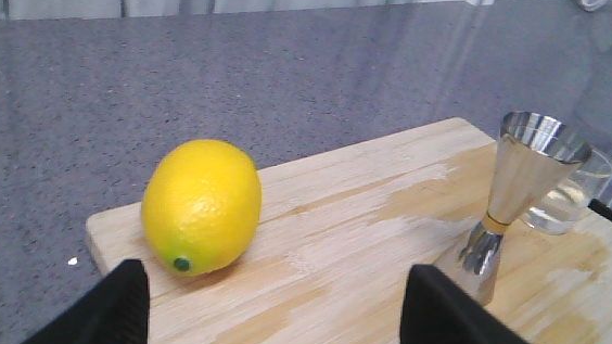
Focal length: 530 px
Question: If a pointer landed on the steel jigger when it was meant for the lemon, which direction would correct it, left or right?
1: right 2: left
Answer: 2

Question: If I'm looking into the lens and want the steel jigger moved next to the lemon, do I move it to my right or left?
1: right 2: left
Answer: 1

